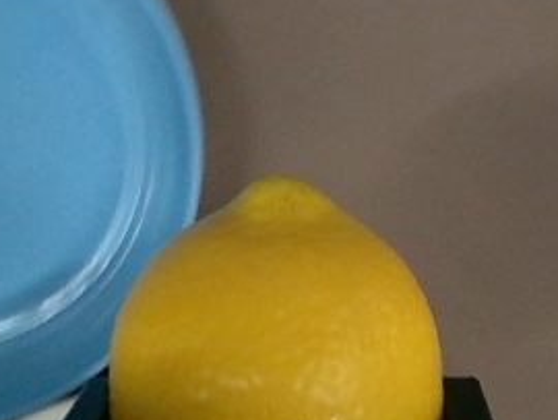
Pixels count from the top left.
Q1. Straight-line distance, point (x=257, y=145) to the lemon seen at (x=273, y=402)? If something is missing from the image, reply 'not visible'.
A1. 16.5 cm

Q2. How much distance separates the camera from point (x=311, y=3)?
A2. 27.6 cm

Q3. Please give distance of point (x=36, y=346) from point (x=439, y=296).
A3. 14.3 cm

